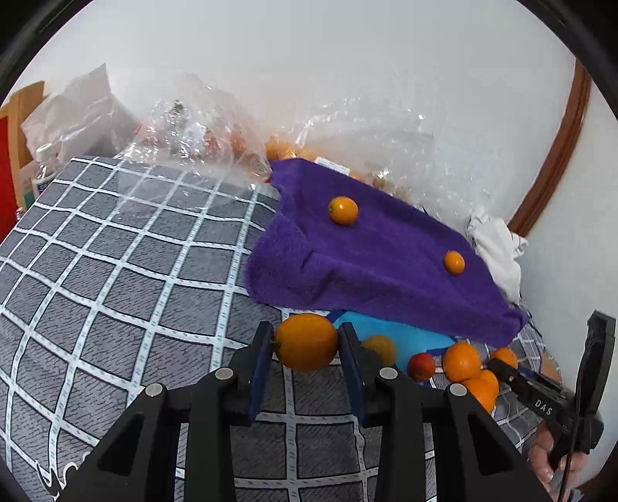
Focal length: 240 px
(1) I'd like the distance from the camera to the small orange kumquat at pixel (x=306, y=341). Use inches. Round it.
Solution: 4 in
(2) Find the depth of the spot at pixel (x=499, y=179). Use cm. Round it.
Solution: 46 cm
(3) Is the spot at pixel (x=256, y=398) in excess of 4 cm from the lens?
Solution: yep
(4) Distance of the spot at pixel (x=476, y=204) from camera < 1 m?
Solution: yep
